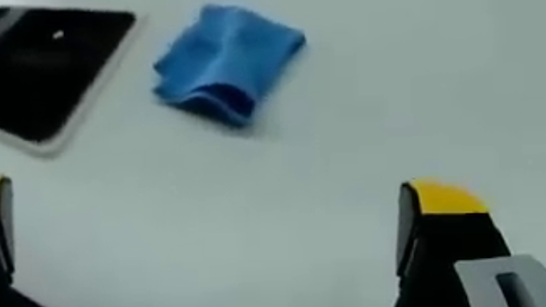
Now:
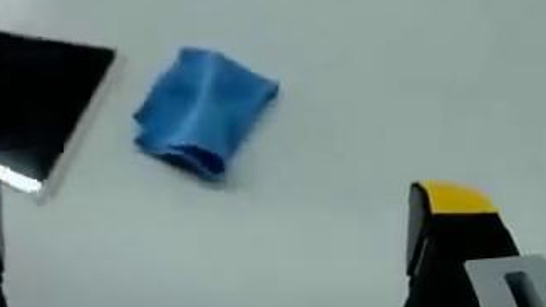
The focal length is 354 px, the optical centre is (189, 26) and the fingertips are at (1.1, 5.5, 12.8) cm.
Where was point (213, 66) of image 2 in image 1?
[236, 21]
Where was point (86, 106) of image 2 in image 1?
[103, 65]
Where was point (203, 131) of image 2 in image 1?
[230, 72]
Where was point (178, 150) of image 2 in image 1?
[203, 91]
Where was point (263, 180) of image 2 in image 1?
[290, 130]
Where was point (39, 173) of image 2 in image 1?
[52, 126]
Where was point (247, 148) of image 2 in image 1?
[273, 97]
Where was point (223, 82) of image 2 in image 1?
[247, 32]
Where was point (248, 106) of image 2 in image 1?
[274, 56]
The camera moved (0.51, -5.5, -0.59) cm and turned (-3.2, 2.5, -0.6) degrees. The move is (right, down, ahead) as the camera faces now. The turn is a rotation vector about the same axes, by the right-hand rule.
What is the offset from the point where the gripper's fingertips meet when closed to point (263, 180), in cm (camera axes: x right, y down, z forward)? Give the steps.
In image 1: (290, 130)
Lens distortion: too large to triangulate
Estimated depth ≈ 22.5 cm
Right of the camera ≈ 5.1 cm
Down from the camera ≈ 10.6 cm
Offset = (right, down, depth) − fingertips = (5.1, 10.6, 22.5) − (1.1, 5.5, 12.8) = (4.0, 5.1, 9.7) cm
Is that point where the fingertips would close? no
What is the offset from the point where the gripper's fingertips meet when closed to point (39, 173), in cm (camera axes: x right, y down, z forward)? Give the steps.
In image 1: (52, 126)
Lens distortion: too large to triangulate
Estimated depth ≈ 24.4 cm
Right of the camera ≈ -11.9 cm
Down from the camera ≈ 11.6 cm
Offset = (right, down, depth) − fingertips = (-11.9, 11.6, 24.4) − (1.1, 5.5, 12.8) = (-13.0, 6.1, 11.6) cm
Is that point where the fingertips would close? no
